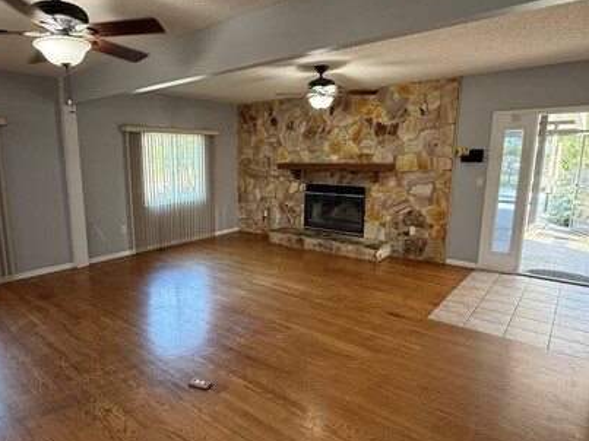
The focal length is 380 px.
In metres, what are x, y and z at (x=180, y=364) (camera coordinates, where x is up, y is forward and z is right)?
(-1.05, 2.65, -0.84)

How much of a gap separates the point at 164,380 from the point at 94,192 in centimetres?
347

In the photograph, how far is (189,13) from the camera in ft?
8.68

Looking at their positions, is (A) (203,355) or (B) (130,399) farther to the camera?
(A) (203,355)

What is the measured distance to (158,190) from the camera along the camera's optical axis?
5.75m

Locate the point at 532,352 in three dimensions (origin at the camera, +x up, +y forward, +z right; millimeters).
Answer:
(-1010, 3176, 1773)

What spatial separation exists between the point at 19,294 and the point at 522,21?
5240 millimetres

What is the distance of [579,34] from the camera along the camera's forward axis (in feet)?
11.4

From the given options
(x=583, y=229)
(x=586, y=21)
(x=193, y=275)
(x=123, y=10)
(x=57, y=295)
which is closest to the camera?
(x=123, y=10)

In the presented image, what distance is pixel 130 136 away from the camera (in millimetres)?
5236

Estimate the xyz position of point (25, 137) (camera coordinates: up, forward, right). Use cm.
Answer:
(100, 416, -327)

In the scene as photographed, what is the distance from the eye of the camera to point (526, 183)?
4.92 meters

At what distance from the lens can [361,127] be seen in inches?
234

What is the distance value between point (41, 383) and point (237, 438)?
1414 millimetres

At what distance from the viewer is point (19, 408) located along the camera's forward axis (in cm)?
206

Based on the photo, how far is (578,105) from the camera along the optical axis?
178 inches

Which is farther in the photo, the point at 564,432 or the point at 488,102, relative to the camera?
the point at 488,102

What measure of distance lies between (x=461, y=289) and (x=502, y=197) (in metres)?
1.40

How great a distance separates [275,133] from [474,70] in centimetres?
317

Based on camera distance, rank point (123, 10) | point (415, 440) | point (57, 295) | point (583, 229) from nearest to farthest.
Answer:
1. point (415, 440)
2. point (123, 10)
3. point (57, 295)
4. point (583, 229)

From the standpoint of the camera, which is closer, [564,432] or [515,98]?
[564,432]

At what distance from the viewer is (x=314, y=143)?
6.44 metres

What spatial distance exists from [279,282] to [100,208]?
2.78 metres
